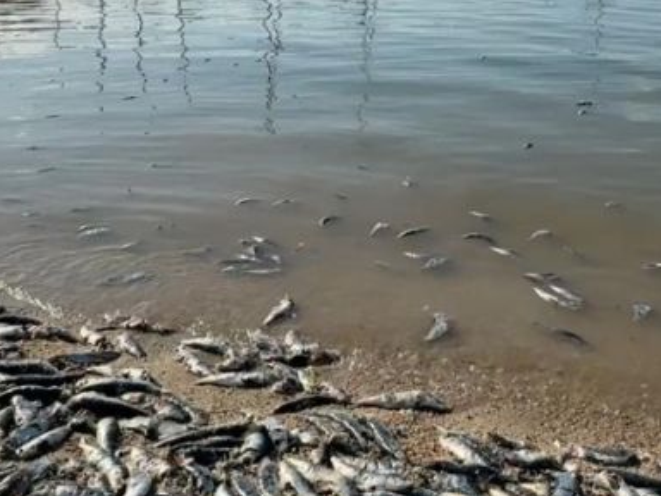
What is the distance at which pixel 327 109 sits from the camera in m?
18.5

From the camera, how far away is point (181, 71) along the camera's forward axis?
936 inches

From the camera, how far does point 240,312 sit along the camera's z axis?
9135 millimetres

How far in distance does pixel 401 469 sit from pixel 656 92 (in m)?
16.9

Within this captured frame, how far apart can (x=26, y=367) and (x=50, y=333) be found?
102cm

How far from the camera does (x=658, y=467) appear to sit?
6.15 meters

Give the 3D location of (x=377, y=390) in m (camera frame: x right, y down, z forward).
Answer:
(0.48, 1.41, 7.57)

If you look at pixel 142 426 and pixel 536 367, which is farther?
pixel 536 367

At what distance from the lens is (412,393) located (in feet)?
24.1

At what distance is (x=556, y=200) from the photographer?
12.4 meters

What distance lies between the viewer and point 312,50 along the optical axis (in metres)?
27.6

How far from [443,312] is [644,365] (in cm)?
232

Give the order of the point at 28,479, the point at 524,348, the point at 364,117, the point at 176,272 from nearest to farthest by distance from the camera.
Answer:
1. the point at 28,479
2. the point at 524,348
3. the point at 176,272
4. the point at 364,117

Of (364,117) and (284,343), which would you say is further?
(364,117)

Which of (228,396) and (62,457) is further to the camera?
(228,396)

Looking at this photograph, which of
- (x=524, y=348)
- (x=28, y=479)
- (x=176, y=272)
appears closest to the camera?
(x=28, y=479)

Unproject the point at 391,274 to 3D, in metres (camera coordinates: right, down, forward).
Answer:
(0.83, 0.35, 10.05)

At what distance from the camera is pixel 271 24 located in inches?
1399

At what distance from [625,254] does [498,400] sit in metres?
4.27

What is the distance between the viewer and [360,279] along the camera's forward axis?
9898 mm

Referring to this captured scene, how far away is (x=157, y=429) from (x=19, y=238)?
5979mm

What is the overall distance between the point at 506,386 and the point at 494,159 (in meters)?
7.70

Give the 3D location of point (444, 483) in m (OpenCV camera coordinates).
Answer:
(0.88, 1.78, 5.75)
